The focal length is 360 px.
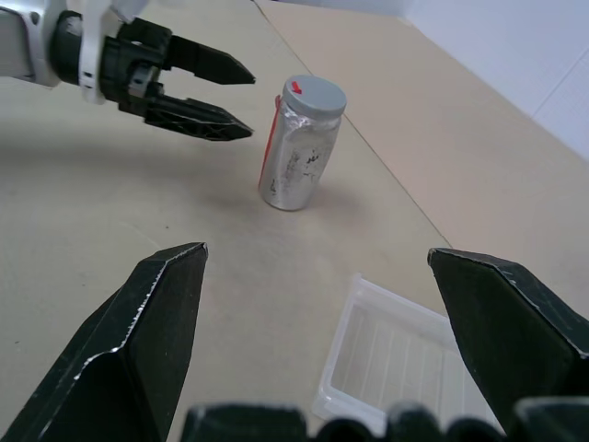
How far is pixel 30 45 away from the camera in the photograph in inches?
9.35

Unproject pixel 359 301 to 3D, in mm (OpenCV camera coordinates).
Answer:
(58, 65, 291)

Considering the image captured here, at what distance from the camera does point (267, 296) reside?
27.3 centimetres

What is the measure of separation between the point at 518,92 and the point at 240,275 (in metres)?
0.685

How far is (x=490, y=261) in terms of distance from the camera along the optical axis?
3.08 inches

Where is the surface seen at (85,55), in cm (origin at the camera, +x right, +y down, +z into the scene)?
(-13.3, -10.9, 23.6)

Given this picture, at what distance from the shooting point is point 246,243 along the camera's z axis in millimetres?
303

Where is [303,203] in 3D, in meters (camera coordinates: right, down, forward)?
(0.015, -0.017, 0.340)

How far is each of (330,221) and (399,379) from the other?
15.1 cm

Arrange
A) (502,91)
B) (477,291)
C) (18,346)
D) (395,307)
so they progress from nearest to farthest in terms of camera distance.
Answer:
1. (477,291)
2. (18,346)
3. (395,307)
4. (502,91)

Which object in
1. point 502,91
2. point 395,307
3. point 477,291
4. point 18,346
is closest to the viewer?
point 477,291

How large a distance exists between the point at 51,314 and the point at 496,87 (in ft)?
2.677

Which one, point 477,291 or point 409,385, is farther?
point 409,385

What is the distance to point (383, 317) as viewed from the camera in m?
0.286

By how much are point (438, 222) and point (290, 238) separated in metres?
0.177

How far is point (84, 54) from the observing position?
0.235 meters

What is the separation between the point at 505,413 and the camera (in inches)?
2.77

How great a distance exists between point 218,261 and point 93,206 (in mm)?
109

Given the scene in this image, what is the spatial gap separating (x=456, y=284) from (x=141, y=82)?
23.6 cm

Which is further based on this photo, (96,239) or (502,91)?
(502,91)

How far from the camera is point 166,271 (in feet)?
0.243

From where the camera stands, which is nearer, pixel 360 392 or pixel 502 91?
pixel 360 392

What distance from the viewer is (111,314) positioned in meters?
0.063
